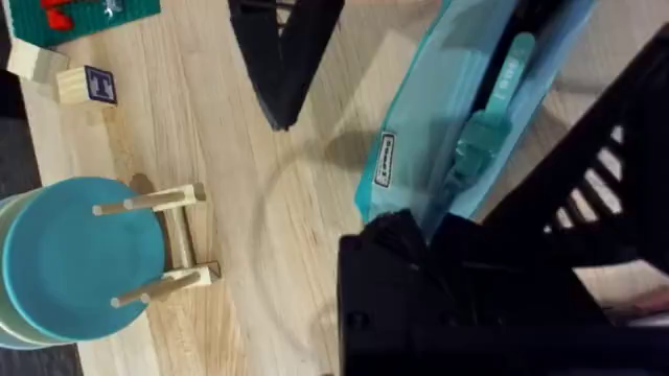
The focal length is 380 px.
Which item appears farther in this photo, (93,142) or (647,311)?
(93,142)

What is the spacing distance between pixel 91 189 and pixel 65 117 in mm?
131

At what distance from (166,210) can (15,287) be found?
120 mm

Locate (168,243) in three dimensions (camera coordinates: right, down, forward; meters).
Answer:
(-0.141, 0.045, 0.331)

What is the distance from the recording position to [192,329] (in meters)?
0.333

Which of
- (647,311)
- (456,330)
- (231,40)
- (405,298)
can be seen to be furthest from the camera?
(231,40)

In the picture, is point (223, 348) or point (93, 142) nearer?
point (223, 348)

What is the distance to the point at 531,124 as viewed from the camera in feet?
0.847

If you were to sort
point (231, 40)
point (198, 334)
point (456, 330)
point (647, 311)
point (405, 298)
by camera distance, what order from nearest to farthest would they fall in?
point (456, 330) < point (405, 298) < point (647, 311) < point (231, 40) < point (198, 334)

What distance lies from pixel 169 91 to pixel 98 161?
0.097 metres

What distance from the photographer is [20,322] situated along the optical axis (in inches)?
9.26

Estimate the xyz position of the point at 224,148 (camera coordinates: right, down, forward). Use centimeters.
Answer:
(-8.9, -3.6, 31.6)

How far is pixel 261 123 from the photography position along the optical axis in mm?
306

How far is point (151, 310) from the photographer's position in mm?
343

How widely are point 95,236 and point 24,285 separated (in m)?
0.053

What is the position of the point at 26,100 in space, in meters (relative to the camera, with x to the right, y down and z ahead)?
(-0.293, -0.088, 0.365)

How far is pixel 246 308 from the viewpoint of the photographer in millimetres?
319

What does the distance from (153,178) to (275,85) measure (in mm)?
225

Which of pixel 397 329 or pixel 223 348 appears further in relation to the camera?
pixel 223 348

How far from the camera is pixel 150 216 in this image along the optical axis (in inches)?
12.43

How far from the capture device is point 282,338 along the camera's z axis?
0.313m

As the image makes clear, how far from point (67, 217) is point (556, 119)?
335 millimetres

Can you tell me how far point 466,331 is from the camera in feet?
0.355
